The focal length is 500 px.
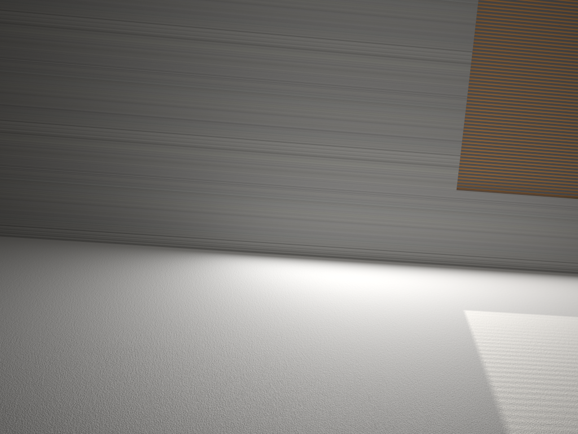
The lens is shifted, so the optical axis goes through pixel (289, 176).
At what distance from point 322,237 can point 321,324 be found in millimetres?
1467

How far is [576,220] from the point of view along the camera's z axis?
14.3 ft

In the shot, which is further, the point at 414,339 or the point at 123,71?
the point at 123,71

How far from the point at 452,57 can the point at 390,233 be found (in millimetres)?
1560

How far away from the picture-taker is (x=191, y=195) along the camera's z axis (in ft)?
13.8

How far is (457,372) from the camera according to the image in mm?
2401

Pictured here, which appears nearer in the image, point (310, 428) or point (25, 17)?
point (310, 428)

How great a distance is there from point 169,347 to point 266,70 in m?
2.43

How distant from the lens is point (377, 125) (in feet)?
13.8

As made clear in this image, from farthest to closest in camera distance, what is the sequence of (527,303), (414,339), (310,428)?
(527,303), (414,339), (310,428)

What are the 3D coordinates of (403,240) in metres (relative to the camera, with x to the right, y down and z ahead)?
(0.99, 0.55, 4.32)

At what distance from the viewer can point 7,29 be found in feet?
13.0

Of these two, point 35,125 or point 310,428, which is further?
point 35,125

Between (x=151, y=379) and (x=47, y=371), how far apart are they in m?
0.44

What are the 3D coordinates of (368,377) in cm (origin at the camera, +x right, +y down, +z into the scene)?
(36, 92, 228)

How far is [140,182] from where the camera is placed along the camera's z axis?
164 inches

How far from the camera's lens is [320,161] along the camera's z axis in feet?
13.8

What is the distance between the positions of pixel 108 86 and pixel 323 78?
1760 mm

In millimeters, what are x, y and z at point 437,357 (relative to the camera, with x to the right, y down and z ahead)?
(760, 920, 2548)

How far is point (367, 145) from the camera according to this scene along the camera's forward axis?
421 centimetres

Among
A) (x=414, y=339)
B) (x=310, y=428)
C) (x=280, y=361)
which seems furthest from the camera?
(x=414, y=339)

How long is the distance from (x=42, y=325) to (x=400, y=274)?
8.46 ft

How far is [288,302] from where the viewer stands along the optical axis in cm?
316
